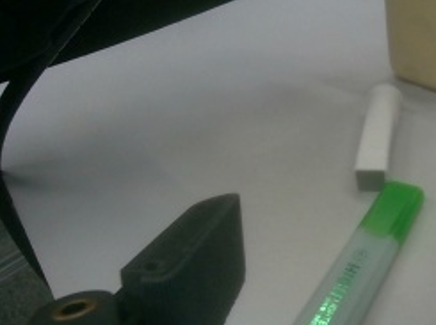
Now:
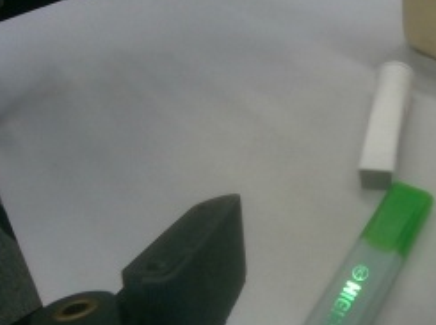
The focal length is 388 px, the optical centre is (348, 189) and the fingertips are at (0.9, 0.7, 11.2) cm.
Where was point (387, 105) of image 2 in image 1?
[379, 117]
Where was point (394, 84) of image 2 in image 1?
[384, 101]
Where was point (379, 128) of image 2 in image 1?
[372, 136]
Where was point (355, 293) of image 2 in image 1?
[355, 273]
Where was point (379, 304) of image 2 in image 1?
[379, 285]
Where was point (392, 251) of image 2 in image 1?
[388, 236]
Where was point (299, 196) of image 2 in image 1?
[299, 200]
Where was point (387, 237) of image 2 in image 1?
[383, 223]
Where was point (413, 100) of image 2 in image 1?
[401, 116]
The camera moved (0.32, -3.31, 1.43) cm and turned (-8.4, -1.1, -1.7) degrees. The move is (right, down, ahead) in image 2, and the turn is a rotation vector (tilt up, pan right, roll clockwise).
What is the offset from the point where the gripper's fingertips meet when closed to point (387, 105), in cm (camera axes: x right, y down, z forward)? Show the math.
In image 1: (379, 117)
Lens distortion: small
With the camera's turn undone = (379, 117) rotated by (8.4, 1.1, 1.7) degrees = (391, 57)
Disparity in y = 57 − 105 = -48 px
Pixels from centre = 57 − 189 = -132 px
Depth = (focal length × move down − pixels from centre × move ahead) ÷ disparity = (388 × (-3.31) − (-132) × 1.43) ÷ (-48) = (-1284.28 − (-188.76)) ÷ (-48) = -1095.52 ÷ (-48) = 22.8 cm
Right of the camera = (x − centre x) × depth ÷ focal length = (387 − 348) × 22.8 ÷ 388 = 2.3 cm
Down from the camera = (y − centre y) × depth ÷ focal length = (105 − 189) × 22.8 ÷ 388 = -4.9 cm
Offset = (right, down, depth) − fingertips = (2.3, -4.9, 22.8) − (0.9, 0.7, 11.2) = (1.4, -5.6, 11.6) cm
Is that point where the fingertips would close? no
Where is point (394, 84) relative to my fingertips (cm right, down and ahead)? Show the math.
In image 1: (384, 101)
Lens distortion: small
With the camera's turn undone = (384, 101) rotated by (8.4, 1.1, 1.7) degrees = (397, 40)
Disparity in y = 40 − 84 = -44 px
Pixels from centre = 40 − 189 = -149 px
Depth = (focal length × move down − pixels from centre × move ahead) ÷ disparity = (388 × (-3.31) − (-149) × 1.43) ÷ (-44) = (-1284.28 − (-213.07)) ÷ (-44) = -1071.21 ÷ (-44) = 24.3 cm
Right of the camera = (x − centre x) × depth ÷ focal length = (394 − 348) × 24.3 ÷ 388 = 2.9 cm
Down from the camera = (y − centre y) × depth ÷ focal length = (84 − 189) × 24.3 ÷ 388 = -6.6 cm
Offset = (right, down, depth) − fingertips = (2.9, -6.6, 24.3) − (0.9, 0.7, 11.2) = (2.0, -7.3, 13.1) cm
Is that point where the fingertips would close? no
